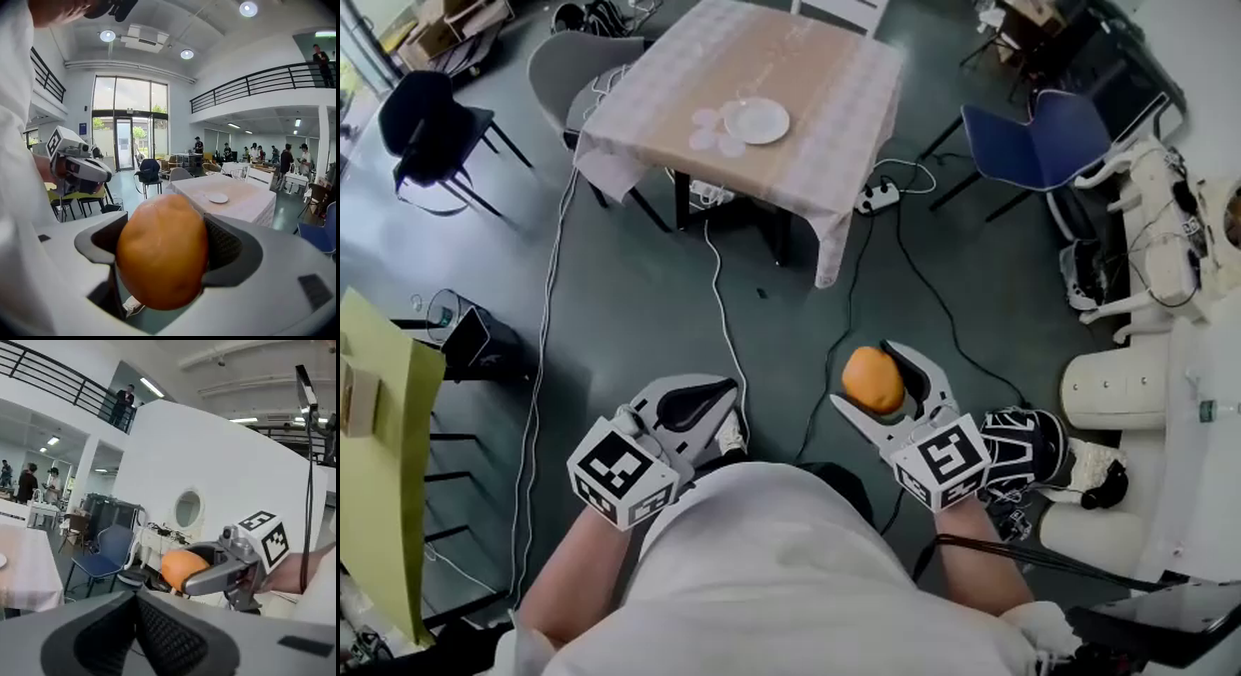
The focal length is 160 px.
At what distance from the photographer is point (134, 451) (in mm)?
3728

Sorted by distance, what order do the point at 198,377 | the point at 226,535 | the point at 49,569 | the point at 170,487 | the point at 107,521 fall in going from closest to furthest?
the point at 226,535, the point at 49,569, the point at 107,521, the point at 170,487, the point at 198,377

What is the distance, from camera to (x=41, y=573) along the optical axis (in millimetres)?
465

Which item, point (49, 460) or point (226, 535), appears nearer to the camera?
point (226, 535)

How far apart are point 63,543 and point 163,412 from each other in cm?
343.4

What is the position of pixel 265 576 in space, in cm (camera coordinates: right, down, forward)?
(15.9, 10.6, 24.0)

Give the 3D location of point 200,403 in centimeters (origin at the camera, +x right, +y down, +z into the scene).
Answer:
(145.5, -426.4, 612.0)

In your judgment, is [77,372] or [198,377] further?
[198,377]

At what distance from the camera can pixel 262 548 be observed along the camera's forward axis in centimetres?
22.1

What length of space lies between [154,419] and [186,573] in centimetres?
396.8

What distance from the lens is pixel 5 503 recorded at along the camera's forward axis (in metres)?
0.894

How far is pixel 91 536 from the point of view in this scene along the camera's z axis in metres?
2.758

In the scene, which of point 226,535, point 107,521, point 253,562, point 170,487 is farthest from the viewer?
point 170,487

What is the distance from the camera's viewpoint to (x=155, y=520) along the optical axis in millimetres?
2931

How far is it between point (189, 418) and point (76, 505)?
3048 millimetres

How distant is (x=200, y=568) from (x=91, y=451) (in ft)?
12.710

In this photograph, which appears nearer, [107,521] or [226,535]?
[226,535]

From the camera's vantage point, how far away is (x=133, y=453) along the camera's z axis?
3732 mm

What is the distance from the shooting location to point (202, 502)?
94.87 inches

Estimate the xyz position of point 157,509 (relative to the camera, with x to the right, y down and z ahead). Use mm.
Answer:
(-194, 19, 2964)

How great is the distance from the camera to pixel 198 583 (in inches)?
7.88

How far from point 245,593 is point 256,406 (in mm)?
7374

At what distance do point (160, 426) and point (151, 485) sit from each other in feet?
4.518
